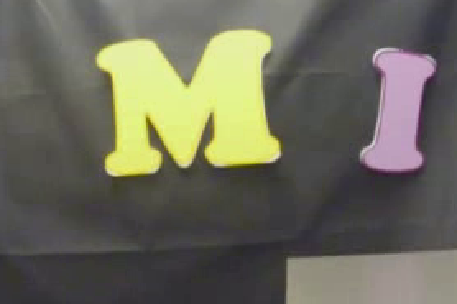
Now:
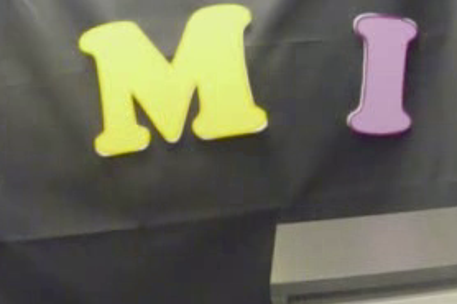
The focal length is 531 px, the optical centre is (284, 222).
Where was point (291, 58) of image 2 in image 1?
[309, 89]
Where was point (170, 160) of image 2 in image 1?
[180, 184]
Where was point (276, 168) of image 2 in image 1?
[286, 199]
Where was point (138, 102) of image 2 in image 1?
[152, 124]
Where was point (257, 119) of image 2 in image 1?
[270, 149]
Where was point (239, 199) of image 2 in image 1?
[247, 229]
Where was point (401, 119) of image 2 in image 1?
[414, 157]
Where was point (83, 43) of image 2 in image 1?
[100, 59]
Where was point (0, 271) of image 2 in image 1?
out of view
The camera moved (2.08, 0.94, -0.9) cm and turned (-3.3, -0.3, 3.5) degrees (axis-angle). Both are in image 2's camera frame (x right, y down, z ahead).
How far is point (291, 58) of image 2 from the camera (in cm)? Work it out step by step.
In image 1: (309, 89)
Lens distortion: too large to triangulate
Depth ≈ 104.8 cm
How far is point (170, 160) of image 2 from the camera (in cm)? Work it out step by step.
In image 1: (180, 184)
Lens distortion: too large to triangulate
Depth ≈ 106.6 cm
